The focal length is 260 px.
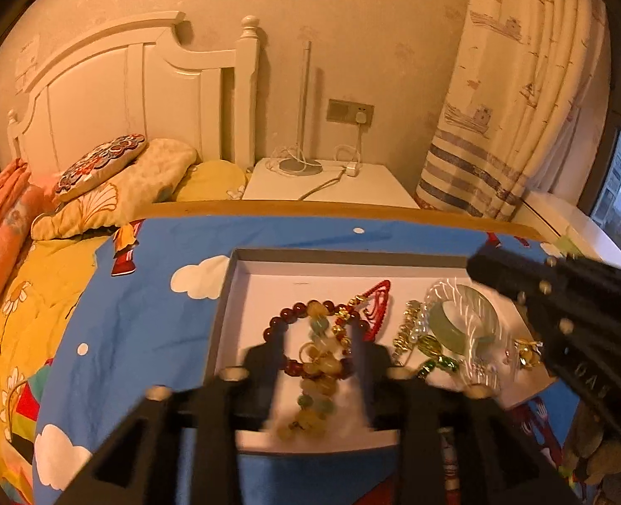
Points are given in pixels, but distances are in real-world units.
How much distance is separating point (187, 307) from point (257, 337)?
0.072 m

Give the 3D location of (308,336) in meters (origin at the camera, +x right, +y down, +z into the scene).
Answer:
(-0.002, 0.066, 0.196)

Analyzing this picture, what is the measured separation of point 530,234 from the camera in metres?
0.398

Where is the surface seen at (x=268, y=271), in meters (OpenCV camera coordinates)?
(-0.040, 0.018, 0.243)

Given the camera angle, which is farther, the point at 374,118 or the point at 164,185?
the point at 374,118

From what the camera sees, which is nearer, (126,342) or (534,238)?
(126,342)

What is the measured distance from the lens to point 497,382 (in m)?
0.158

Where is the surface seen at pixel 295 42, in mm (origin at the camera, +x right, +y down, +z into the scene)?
(-59, -734, 677)

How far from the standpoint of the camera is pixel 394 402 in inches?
2.68

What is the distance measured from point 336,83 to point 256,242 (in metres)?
0.801

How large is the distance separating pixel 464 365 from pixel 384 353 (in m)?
0.136

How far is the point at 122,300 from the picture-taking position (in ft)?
0.644

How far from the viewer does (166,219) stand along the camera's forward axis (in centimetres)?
30.2

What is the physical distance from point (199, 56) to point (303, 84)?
387mm

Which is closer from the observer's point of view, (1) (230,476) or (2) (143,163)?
(1) (230,476)

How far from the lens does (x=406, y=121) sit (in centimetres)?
87.7

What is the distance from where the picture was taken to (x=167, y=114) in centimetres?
75.3

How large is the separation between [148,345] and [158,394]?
0.138m

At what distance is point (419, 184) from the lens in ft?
2.562

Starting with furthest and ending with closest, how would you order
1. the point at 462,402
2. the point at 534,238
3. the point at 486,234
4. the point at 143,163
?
the point at 143,163, the point at 534,238, the point at 486,234, the point at 462,402

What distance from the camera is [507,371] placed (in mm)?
169

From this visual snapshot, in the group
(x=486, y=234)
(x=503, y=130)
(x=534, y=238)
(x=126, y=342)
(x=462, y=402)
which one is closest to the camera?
(x=462, y=402)

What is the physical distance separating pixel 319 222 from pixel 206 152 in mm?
772
